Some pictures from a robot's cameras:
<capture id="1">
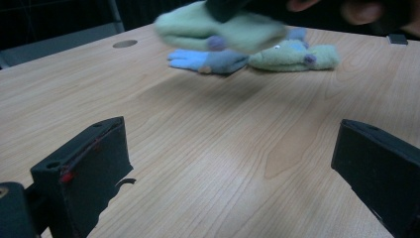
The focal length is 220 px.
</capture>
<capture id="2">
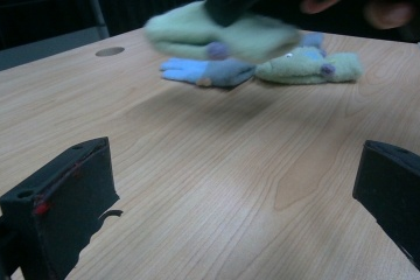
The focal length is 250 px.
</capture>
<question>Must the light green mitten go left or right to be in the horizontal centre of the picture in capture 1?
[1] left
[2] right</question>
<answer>1</answer>
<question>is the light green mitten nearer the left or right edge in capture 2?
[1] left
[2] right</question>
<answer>2</answer>
